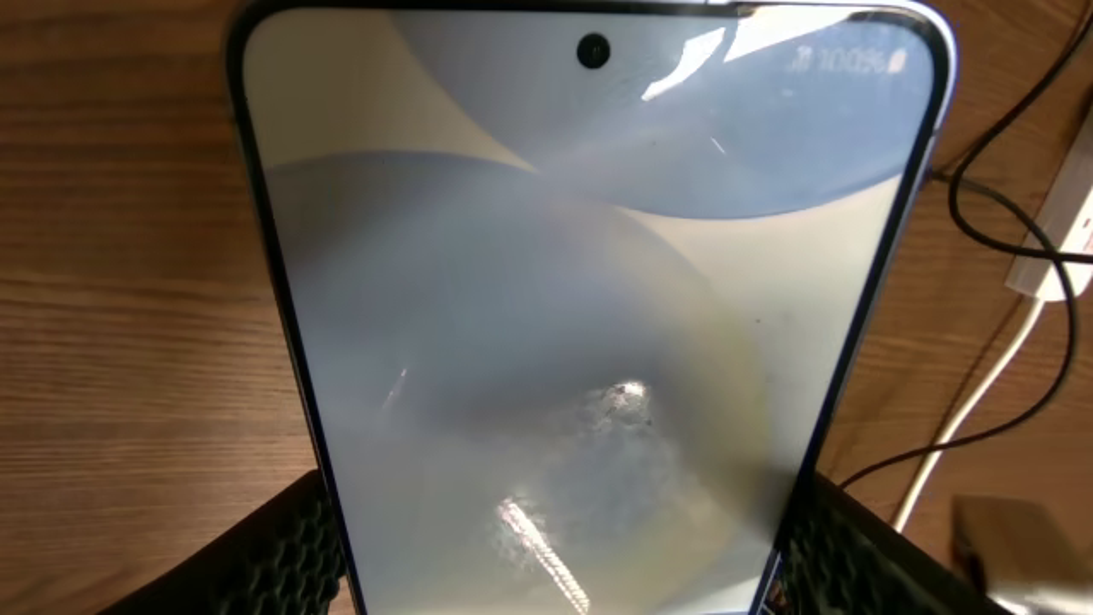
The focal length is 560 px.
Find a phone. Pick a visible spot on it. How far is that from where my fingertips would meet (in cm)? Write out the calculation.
Where the fingertips would meet: at (542, 505), depth: about 9.5 cm
Phone: at (581, 306), depth: about 7.1 cm
Ahead = object depth - fingertip depth = 7.1 - 9.5 = -2.4 cm
Right of the fingertips: about 0.5 cm
Down from the fingertips: about -3.4 cm
Total distance = sqrt(ahead^2 + right^2 + down^2) = sqrt((-2.4)^2 + 0.5^2 + (-3.4)^2) = 4.2 cm
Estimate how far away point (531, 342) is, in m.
0.073
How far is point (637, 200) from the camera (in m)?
0.065
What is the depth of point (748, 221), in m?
0.066
